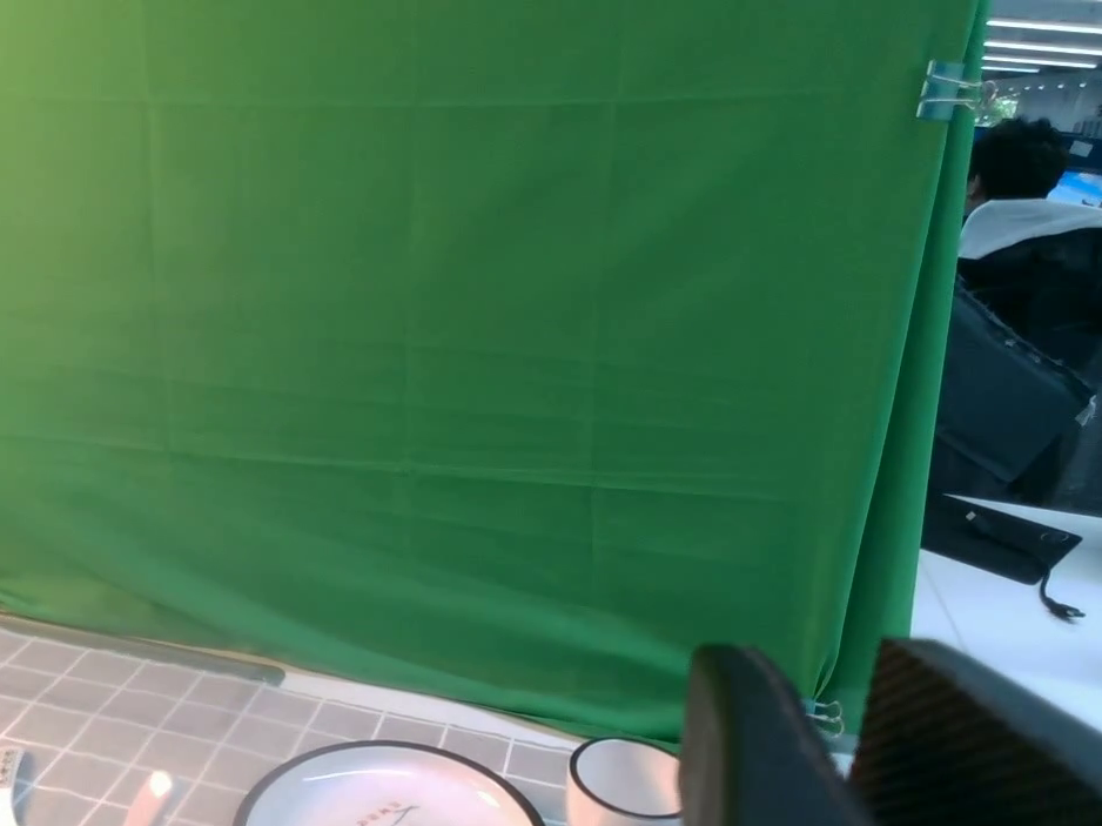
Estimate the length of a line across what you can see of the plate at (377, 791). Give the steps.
True span ≈ 17.0 cm
Edge pixels: (249, 793), (518, 793)
Span in pixels = 518 - 249 = 269 px
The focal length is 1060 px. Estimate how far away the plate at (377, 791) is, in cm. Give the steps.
Distance from the camera = focal length × true span / span in pixels = 1060 × 17.0 / 269 = 67.0 cm
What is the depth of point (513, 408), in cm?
74.0
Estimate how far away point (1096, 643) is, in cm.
106.9
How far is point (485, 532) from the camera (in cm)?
77.6
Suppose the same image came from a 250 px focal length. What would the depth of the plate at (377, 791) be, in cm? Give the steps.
Distance from the camera = focal length × true span / span in pixels = 250 × 17.0 / 269 = 15.8 cm
